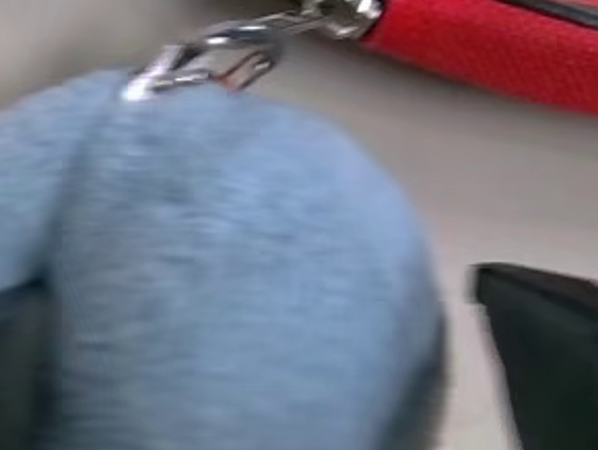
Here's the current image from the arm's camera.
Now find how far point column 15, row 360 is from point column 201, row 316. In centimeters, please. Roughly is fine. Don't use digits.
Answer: two centimetres
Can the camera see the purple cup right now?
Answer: no
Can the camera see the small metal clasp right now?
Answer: yes
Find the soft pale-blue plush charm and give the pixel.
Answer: column 155, row 349
